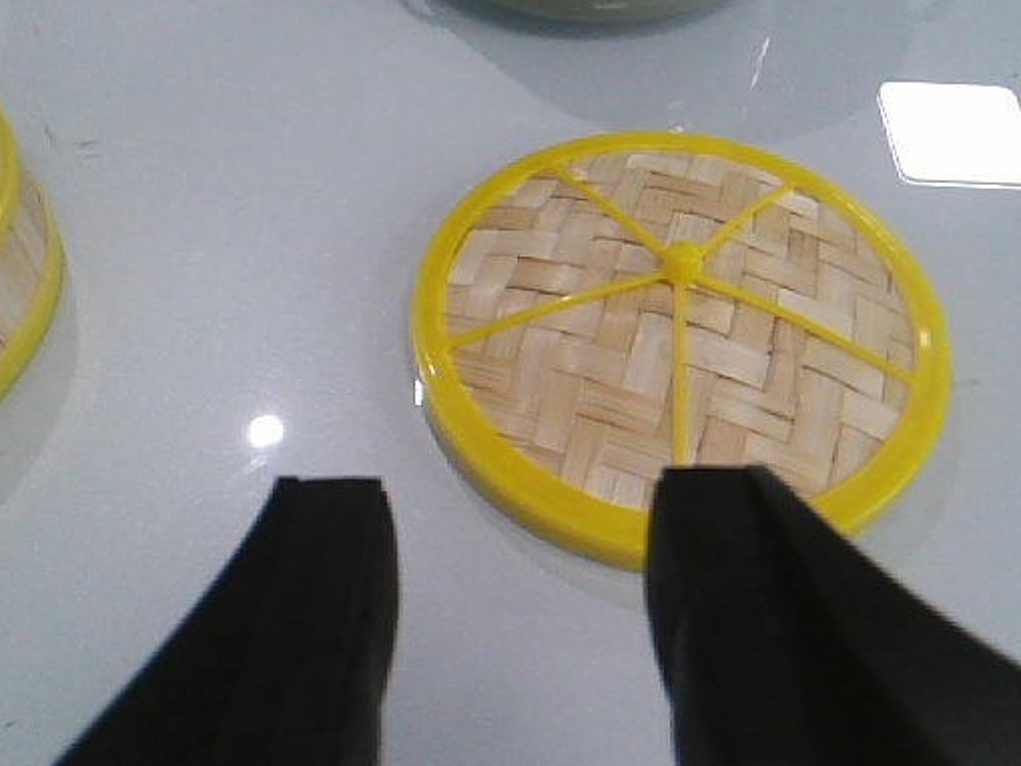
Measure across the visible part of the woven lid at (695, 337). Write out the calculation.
True size ≈ 21.4 cm
Edges: (423, 386), (931, 295)
Size in pixels = √((931 − 423)² + (386 − 295)²) = 516 px
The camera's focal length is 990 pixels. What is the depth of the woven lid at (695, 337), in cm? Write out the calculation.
Depth = focal length × true size / size in pixels = 990 × 21.4 / 516 = 41.1 cm
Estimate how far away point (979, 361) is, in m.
0.42
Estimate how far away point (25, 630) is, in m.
0.34
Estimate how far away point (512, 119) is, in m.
0.51
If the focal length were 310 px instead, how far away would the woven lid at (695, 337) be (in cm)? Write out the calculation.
Depth = focal length × true size / size in pixels = 310 × 21.4 / 516 = 12.9 cm
